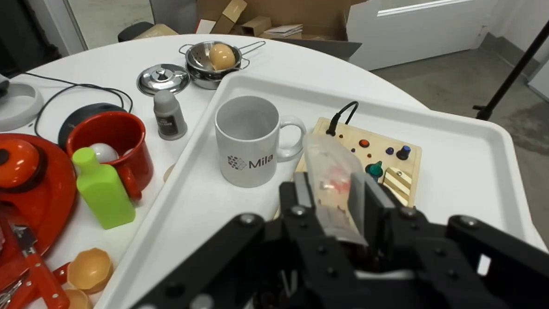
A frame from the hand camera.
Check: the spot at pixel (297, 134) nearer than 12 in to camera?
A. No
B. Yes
A.

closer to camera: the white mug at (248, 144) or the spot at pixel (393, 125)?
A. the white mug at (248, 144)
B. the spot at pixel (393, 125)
A.

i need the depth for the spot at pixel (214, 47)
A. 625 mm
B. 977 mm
A.

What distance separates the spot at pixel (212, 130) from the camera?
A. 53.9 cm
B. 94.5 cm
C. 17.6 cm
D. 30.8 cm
A.

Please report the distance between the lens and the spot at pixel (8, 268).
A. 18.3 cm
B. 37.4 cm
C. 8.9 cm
B.

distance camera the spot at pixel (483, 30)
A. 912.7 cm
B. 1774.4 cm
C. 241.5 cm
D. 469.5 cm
C.

